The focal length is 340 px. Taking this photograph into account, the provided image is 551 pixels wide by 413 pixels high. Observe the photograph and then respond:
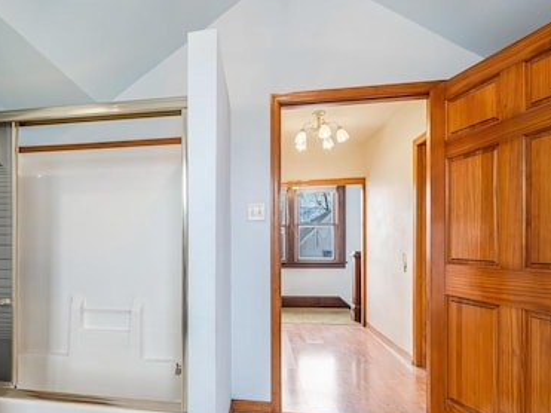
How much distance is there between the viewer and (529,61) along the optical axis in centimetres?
183

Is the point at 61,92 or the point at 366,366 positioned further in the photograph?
the point at 366,366

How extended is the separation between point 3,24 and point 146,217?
1.25 meters

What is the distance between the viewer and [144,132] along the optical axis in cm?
225

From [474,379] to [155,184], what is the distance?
2121 millimetres

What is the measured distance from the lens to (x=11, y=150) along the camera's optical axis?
5.03ft

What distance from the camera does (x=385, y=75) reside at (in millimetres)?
2426

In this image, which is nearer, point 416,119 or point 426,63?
point 426,63

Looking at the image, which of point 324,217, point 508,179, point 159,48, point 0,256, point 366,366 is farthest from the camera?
point 324,217

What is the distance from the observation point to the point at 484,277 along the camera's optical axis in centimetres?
190

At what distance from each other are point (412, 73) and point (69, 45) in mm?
2020

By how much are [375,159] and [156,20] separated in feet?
10.6

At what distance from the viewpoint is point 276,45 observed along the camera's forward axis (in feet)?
7.93

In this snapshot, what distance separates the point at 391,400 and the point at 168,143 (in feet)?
7.64

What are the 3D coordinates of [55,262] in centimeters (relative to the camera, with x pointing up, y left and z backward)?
(-39, 155, -210)

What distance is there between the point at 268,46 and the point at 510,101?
135 centimetres

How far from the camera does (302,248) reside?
6416 mm

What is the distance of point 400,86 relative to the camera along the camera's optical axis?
240 cm

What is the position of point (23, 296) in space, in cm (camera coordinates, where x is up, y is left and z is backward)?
(-63, 179, -203)

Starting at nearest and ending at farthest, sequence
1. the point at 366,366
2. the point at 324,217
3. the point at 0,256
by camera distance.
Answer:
the point at 0,256, the point at 366,366, the point at 324,217

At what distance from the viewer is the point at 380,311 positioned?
168 inches

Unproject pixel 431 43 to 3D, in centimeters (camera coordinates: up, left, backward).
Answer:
(95, -87, -244)
